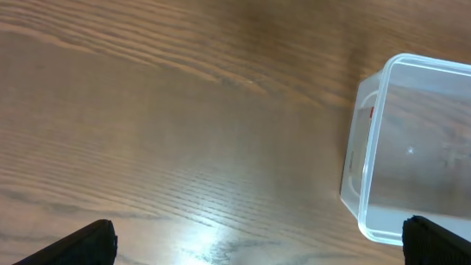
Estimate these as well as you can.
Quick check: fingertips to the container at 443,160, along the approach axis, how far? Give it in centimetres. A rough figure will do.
25 cm.
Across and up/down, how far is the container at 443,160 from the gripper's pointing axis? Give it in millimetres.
Right by 238 mm / down by 129 mm.
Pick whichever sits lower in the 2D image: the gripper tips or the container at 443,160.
The gripper tips.
